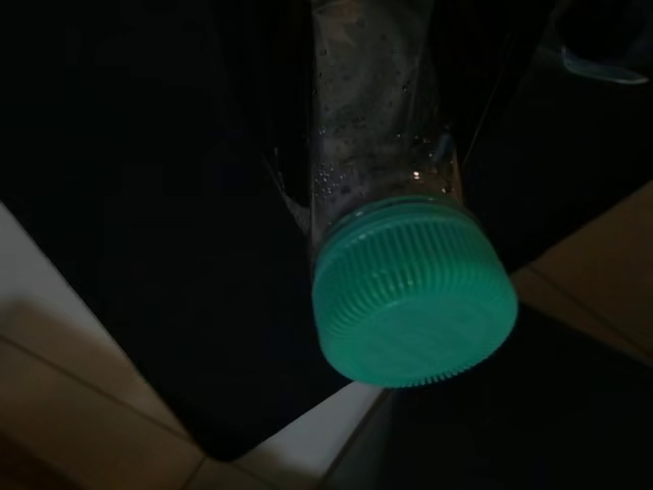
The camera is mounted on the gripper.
Say whether the teal cap seen at (413, 295) sits closer to the lens than the spot at (365, 437) does. Return JSON.
=> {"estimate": true}
how far is the spot at (448, 254) from the spot at (365, 437) in real life
Answer in inches. Return JSON.
=> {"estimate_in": 29.6}
Check if the spot at (89, 305) is closer to camera than the spot at (352, 147). Return JSON.
=> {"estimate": false}
